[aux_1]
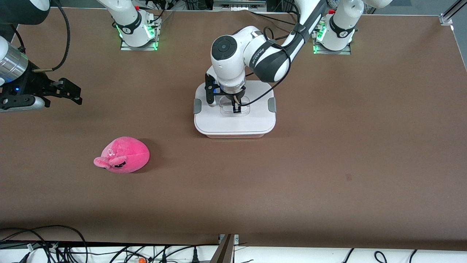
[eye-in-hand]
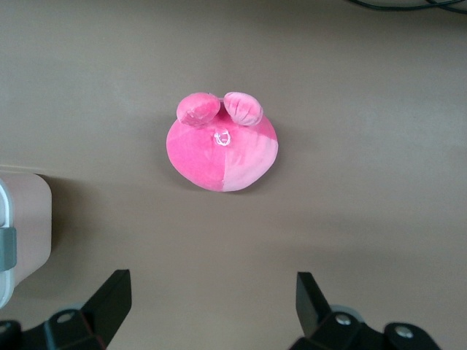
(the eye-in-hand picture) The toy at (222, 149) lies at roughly 0.403 metres from the camera.
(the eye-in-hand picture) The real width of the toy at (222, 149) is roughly 0.184 metres.
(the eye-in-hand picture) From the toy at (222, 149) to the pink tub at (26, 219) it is 0.356 metres.
